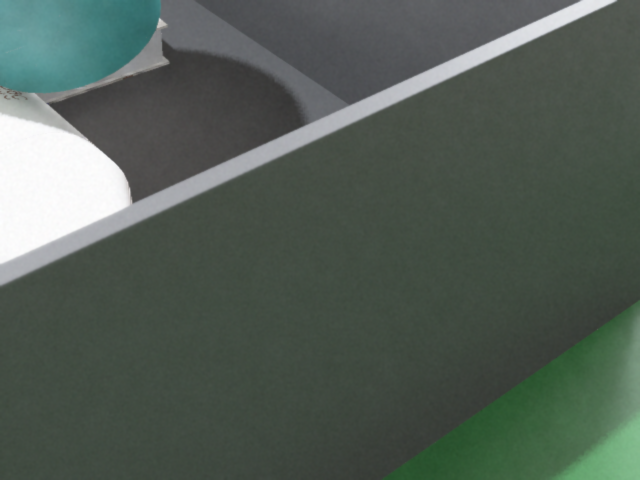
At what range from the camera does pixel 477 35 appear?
1.148ft

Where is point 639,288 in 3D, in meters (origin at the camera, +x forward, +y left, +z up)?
(0.341, -0.097, -0.015)

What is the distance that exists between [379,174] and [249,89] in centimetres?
21.4

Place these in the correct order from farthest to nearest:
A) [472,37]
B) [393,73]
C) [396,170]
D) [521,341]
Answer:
1. [393,73]
2. [472,37]
3. [521,341]
4. [396,170]

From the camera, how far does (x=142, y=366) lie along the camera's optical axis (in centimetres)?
19.9

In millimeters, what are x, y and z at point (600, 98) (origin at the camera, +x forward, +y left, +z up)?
(260, -65, 33)

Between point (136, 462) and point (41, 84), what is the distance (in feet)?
0.476

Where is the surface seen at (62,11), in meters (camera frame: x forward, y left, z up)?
(0.296, 0.068, 0.060)

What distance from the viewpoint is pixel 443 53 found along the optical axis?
365 mm

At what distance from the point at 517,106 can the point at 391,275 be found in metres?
0.045

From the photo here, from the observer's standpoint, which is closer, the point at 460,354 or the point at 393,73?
the point at 460,354

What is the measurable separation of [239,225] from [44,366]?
0.134 ft

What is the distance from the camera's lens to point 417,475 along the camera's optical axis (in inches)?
11.48

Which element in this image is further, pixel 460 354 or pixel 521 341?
pixel 521 341

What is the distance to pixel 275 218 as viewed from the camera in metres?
0.202

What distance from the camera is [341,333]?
238 millimetres

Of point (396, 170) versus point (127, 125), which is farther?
point (127, 125)

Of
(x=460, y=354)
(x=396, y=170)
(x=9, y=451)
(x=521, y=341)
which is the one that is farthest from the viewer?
(x=521, y=341)

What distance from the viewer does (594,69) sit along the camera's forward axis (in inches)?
9.89

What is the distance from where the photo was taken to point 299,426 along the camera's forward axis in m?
0.247

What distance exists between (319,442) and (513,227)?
0.223ft

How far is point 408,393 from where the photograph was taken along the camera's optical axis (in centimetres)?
27.4

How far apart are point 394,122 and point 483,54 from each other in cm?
2.6
